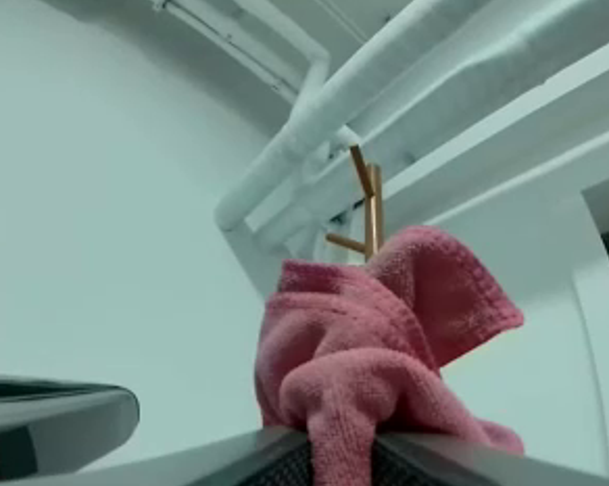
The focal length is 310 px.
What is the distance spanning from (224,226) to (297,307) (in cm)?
95.8

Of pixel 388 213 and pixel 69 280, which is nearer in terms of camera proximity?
pixel 69 280

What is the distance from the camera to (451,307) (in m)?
0.105

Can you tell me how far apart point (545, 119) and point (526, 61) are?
0.182 metres

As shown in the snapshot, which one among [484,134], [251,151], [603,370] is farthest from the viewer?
[251,151]

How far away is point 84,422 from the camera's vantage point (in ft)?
0.300

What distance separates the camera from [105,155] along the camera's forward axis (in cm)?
85.7

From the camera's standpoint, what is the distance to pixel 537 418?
447 mm

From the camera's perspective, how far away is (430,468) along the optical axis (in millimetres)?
61

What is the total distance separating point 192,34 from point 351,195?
105.3 centimetres

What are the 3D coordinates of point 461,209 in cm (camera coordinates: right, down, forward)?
(42.8, -9.8, 79.7)

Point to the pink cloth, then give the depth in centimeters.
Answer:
[372, 368], 9.0 centimeters

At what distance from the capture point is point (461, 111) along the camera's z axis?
0.590 metres

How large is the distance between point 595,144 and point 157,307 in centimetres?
116.1

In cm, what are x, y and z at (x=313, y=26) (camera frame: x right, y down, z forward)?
(2.1, -94.3, 124.5)

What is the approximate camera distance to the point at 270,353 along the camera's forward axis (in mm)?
116

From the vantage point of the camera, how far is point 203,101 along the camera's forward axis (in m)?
1.152
